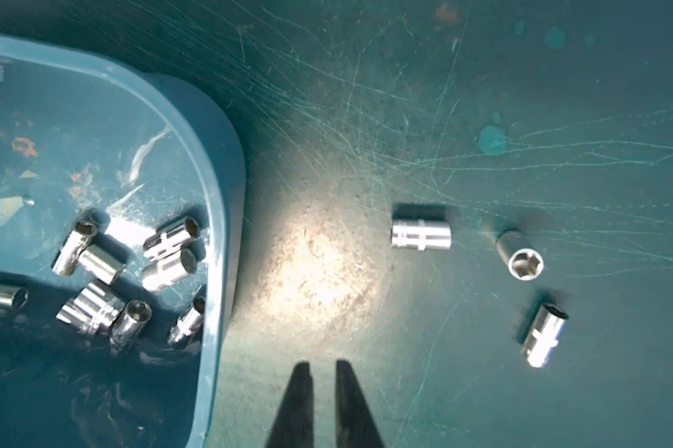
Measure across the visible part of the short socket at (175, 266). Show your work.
Physical span ≈ 2.8 cm
Endpoints: (143, 283), (195, 257)
Span in the image = sqrt((195 - 143)^2 + (283 - 257)^2) = 58 px
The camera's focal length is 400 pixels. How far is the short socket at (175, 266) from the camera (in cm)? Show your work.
Distance from the camera = focal length * physical span / span in the image = 400 * 2.8 / 58 = 19.3 cm
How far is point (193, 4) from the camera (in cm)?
17.8
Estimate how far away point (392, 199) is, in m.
0.188
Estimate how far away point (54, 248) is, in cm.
20.9
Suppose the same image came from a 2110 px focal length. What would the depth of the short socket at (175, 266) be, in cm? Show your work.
Distance from the camera = focal length * physical span / span in the image = 2110 * 2.8 / 58 = 101.9 cm
